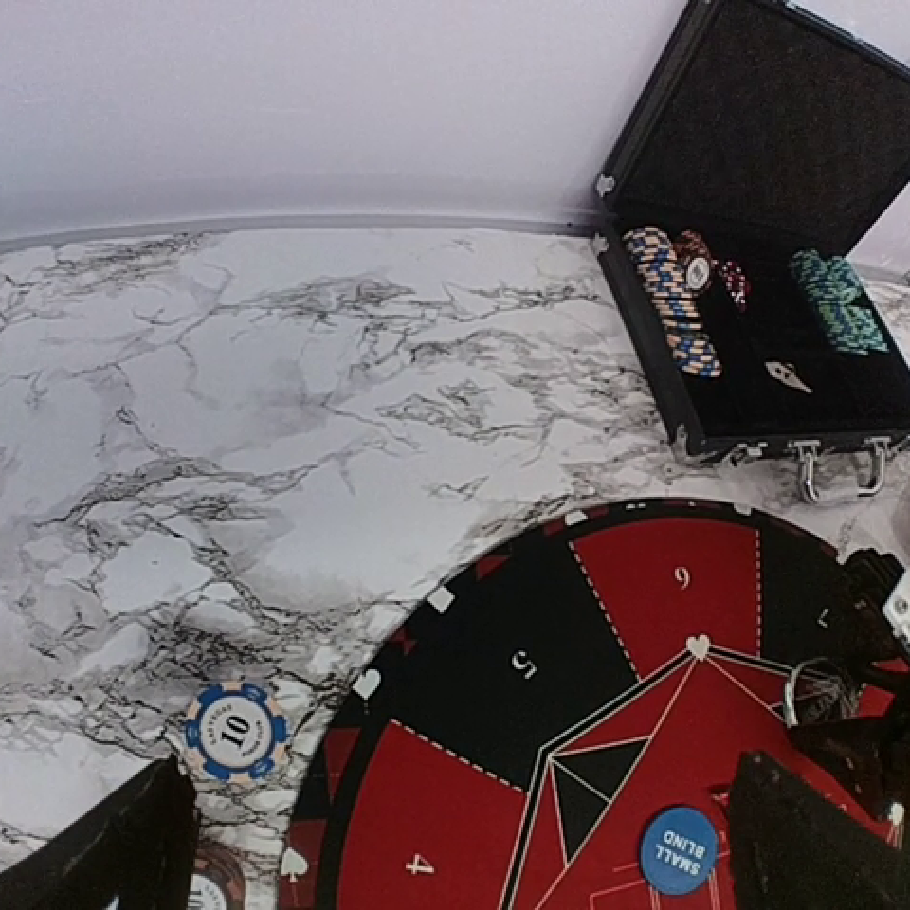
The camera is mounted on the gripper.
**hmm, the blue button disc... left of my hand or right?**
Right

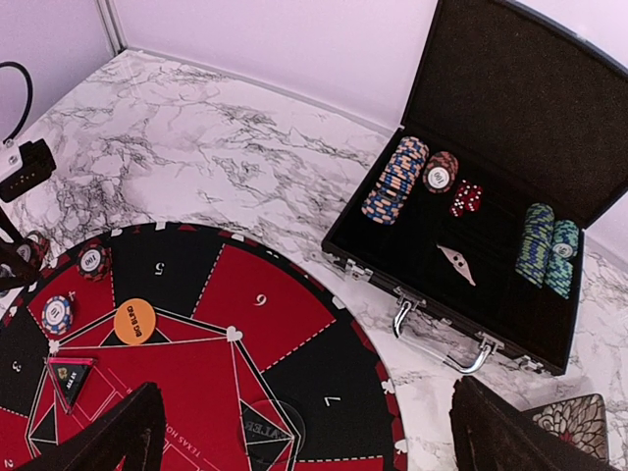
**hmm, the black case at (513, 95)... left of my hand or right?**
Right

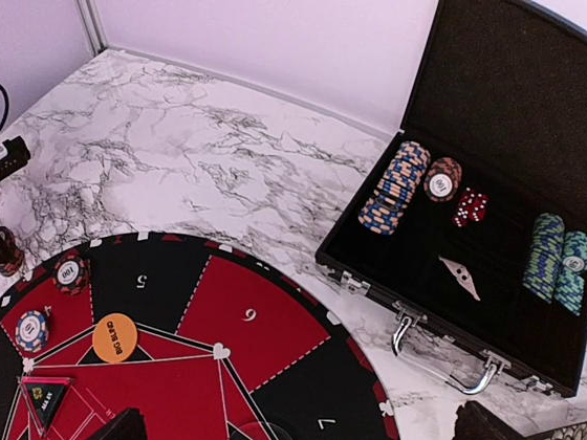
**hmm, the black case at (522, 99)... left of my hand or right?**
Right

